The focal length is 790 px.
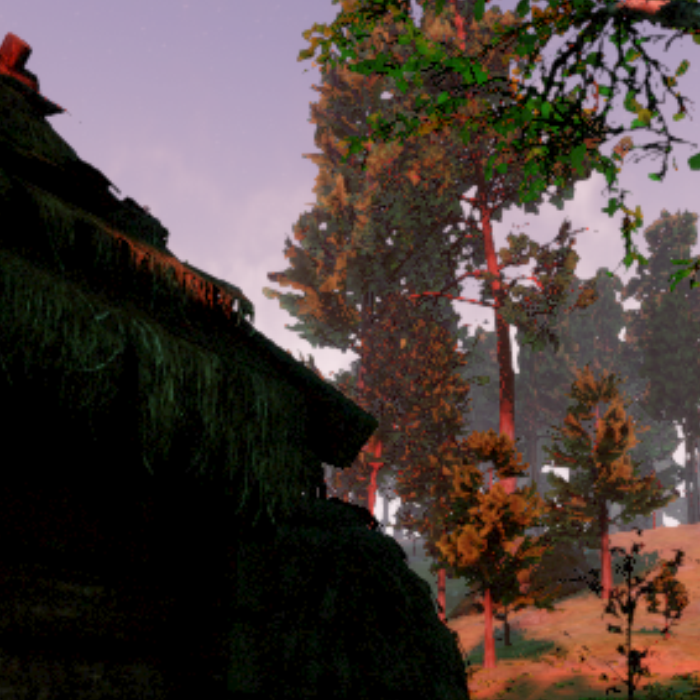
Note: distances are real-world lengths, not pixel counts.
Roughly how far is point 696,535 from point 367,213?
130 feet

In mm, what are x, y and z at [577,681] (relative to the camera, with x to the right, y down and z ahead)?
(9134, 13423, 31503)

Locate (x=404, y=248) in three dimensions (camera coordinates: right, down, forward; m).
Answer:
(4.46, -8.69, 78.47)

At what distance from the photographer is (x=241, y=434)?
3.59 metres

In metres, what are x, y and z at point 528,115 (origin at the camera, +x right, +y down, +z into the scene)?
(2.57, -3.39, 13.59)

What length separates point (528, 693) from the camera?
31341 millimetres

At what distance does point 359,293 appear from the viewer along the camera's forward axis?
267 feet

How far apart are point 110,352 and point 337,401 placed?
123cm

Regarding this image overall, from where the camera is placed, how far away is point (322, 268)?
3132 inches

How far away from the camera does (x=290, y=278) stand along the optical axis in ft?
261

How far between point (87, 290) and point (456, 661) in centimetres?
441

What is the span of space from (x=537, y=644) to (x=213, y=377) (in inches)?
1789

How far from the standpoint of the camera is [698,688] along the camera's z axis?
91.6 feet

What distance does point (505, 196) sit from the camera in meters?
82.1

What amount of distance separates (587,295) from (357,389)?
24075mm

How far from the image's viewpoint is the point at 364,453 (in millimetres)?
67968

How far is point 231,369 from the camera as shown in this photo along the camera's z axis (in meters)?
3.66
